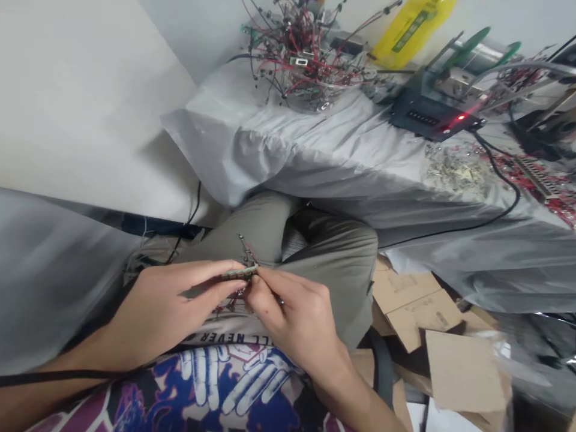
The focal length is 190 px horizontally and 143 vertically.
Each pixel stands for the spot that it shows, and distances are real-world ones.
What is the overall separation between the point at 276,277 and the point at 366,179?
269 millimetres

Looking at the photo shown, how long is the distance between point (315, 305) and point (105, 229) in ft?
2.15

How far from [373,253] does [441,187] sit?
291 millimetres

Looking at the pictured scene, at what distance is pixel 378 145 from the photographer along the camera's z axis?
13.53 inches

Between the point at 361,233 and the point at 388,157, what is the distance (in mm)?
319

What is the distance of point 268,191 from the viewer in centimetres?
59.9

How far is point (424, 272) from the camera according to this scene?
0.88m

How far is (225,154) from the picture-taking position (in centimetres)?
30.9

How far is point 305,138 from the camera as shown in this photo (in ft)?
0.96

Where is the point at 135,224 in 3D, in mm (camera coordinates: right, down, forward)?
(-700, 49, 795)

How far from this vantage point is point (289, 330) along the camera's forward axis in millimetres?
172

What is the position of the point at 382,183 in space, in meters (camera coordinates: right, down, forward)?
(0.163, -0.074, 0.352)

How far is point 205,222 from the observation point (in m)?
0.70

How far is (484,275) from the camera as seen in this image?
0.86 m

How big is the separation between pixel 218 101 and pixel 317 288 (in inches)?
14.28

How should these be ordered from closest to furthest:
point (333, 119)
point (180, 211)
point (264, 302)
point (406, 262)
point (264, 302)
point (333, 119)
point (180, 211)
point (406, 262)

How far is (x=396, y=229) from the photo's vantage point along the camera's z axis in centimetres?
70.4

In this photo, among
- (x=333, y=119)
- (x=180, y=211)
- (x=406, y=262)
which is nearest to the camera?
(x=333, y=119)

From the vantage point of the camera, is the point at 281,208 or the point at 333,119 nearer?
the point at 333,119

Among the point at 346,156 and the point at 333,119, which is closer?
the point at 346,156

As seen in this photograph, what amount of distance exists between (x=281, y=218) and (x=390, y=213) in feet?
0.95

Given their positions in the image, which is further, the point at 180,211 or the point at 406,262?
the point at 406,262

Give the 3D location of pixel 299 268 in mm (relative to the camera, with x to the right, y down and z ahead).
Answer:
(24, 157, 439)
